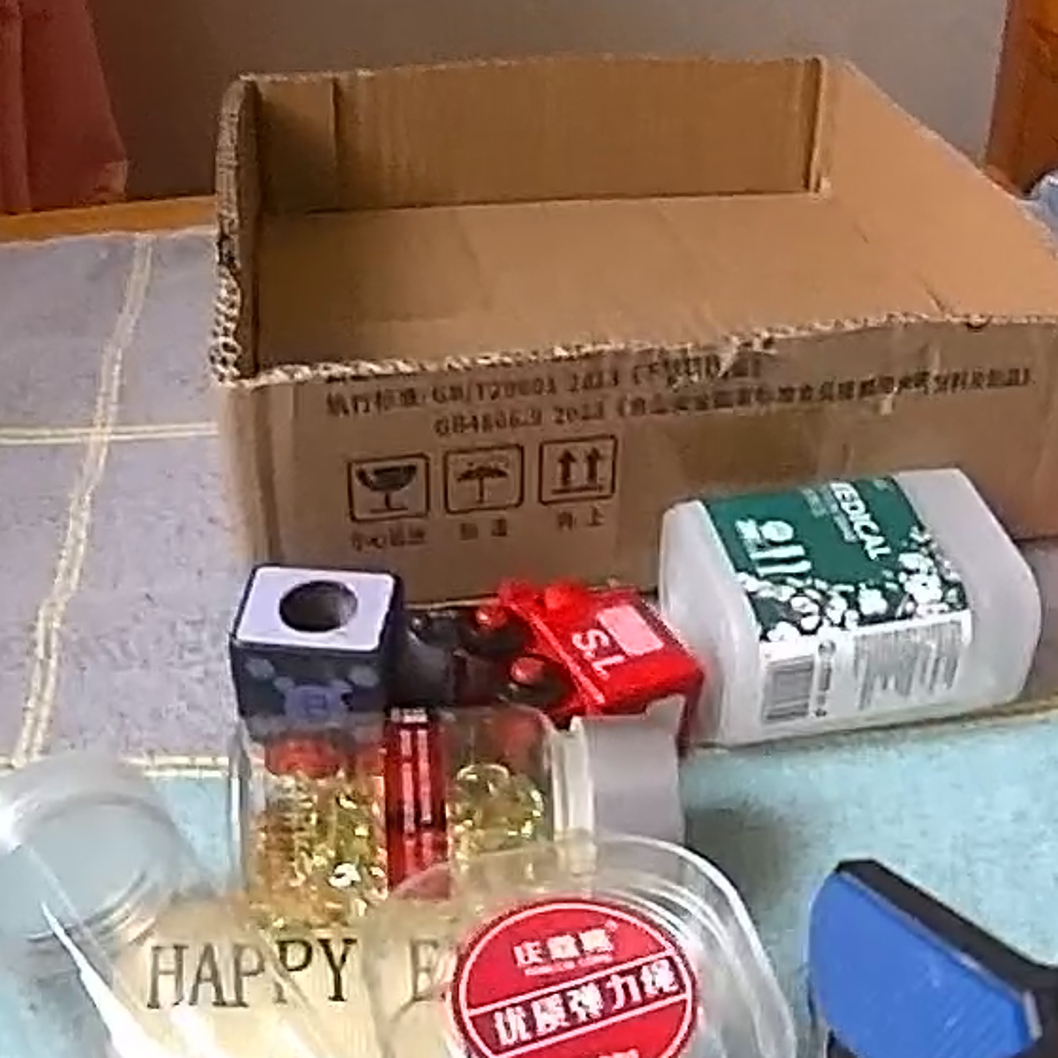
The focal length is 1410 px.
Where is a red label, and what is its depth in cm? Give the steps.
Pixel: (569, 1015)
Edges: (444, 997), (701, 997)
Apparent size = 701 - 444 = 257 px
True size: about 4.6 cm
Distance = focal length * true size / apparent size = 1410 * 4.6 / 257 = 25.2 cm
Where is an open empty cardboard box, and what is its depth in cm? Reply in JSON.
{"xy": [656, 386], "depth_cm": 34.5}
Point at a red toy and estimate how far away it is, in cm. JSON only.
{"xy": [599, 647], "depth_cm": 33.2}
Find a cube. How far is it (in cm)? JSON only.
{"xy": [314, 637], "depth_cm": 30.9}
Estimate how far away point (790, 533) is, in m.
0.341
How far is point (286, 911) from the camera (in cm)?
28.1
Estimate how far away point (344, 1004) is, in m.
0.272
